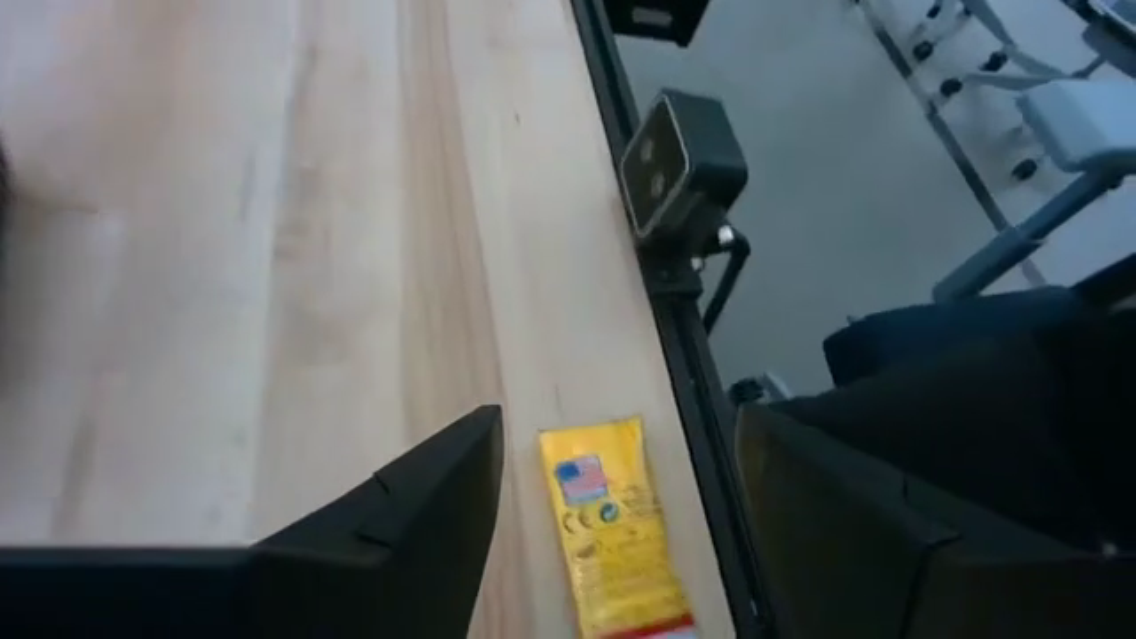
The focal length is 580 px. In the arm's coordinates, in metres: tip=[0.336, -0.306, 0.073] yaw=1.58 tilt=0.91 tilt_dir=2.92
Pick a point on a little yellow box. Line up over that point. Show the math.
Little yellow box: at (611, 528)
Going straight down, the gripper lands at: (530, 518)
Gap right in the image ≈ 0.020 m
Gap up in the image ≈ -0.005 m
Image right, in the arm's axes = (cos(yaw), sin(yaw)) = (cos(1.58), sin(1.58)) = (-0.009, 1.000)
Image up, in the arm's axes = (-sin(yaw), cos(yaw)) = (-1.000, -0.009)
Move = gap right × image right + gap up × image up = 0.020 × (-0.009, 1.000) + (-0.005) × (-1.000, -0.009) = (0.005, 0.020) m
New position = tip + move = (0.336, -0.306) + (0.005, 0.020) = (0.341, -0.286) m
Distance to move = √(0.005² + 0.020²) = 0.021 m
Lined up before the move (within 0.02 m)? 0.021 ≥ 0.02, so no
